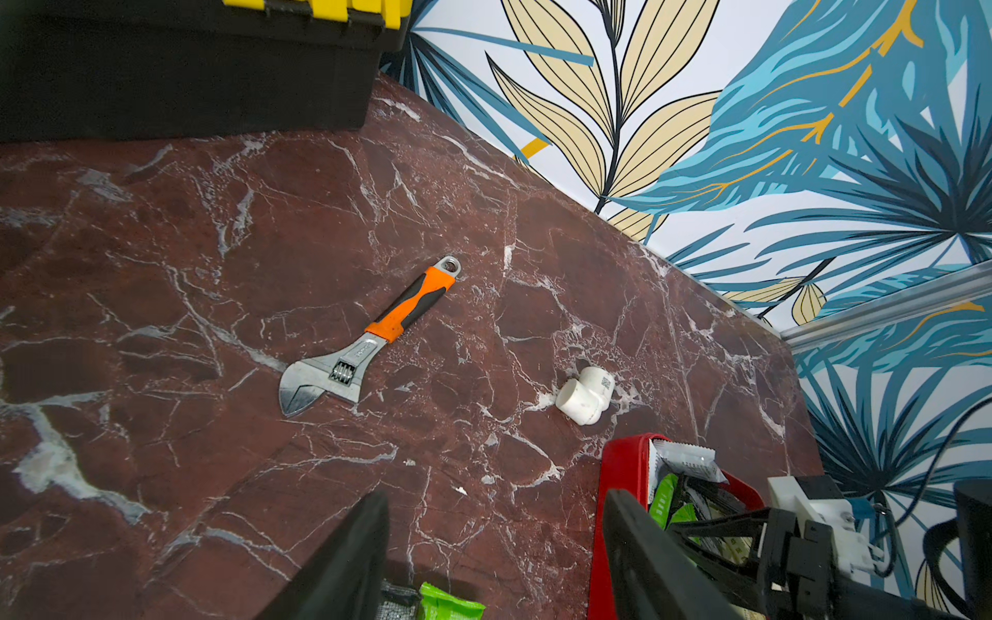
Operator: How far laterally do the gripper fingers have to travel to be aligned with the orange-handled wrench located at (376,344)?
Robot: left by 10.0 cm
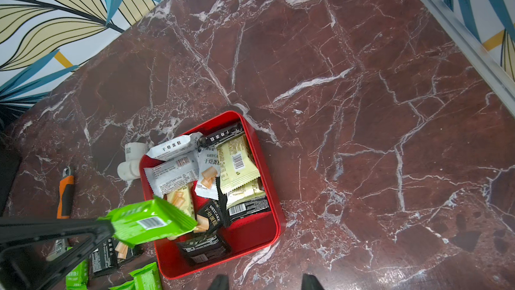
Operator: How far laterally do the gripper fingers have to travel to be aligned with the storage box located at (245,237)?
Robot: left by 3.0 cm
